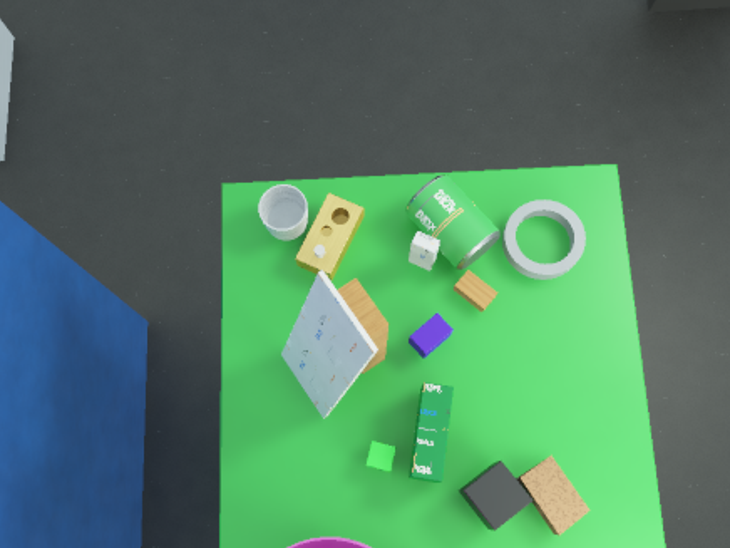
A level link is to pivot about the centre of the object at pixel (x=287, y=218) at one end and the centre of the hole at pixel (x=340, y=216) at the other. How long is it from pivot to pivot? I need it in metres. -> 0.077 meters
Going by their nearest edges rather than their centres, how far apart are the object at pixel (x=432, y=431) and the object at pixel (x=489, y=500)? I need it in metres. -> 0.026 meters
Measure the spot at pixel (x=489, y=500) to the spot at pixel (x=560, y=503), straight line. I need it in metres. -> 0.100 meters
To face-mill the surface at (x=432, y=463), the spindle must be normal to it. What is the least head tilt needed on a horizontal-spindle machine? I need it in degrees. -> 90°
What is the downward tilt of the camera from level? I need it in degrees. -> 74°
